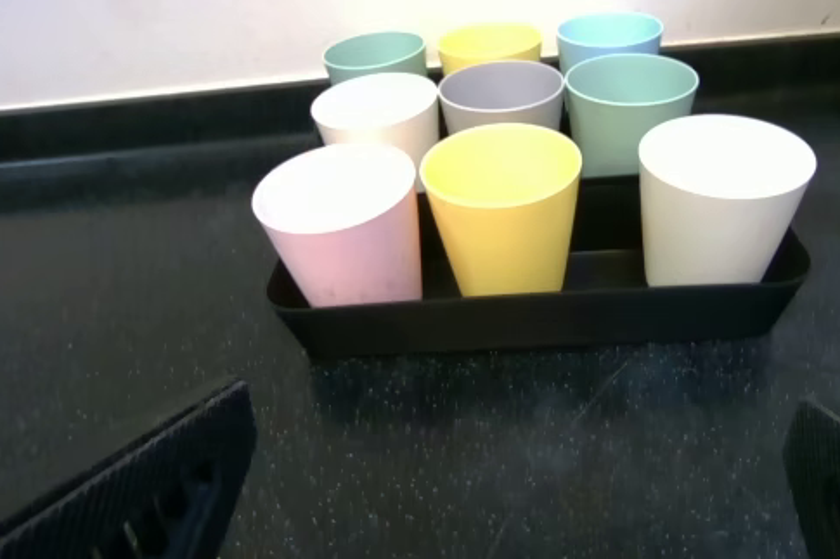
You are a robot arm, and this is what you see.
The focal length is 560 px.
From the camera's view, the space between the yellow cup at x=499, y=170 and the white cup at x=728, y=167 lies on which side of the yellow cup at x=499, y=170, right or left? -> right
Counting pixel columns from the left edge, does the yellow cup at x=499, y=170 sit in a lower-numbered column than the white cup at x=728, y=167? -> yes
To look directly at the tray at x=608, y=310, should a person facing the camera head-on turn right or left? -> left
